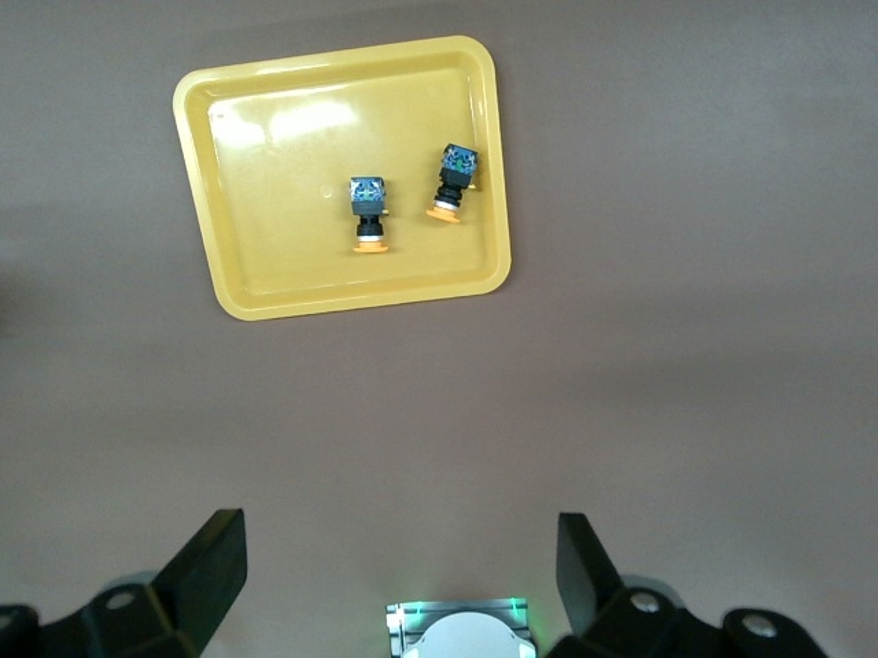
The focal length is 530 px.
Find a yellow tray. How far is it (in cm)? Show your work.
Position in the image: (279, 133)
Opposite edges: (195, 200), (501, 160)
Size in the image = √((501 − 195)² + (200 − 160)²) = 309 px
Physical size ≈ 33.7 cm
Distance = focal length × physical size ÷ size in the image = 530 × 33.7 ÷ 309 = 57.8 cm
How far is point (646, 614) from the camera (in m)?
0.101
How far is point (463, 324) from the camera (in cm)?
63.3
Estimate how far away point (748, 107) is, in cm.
56.8
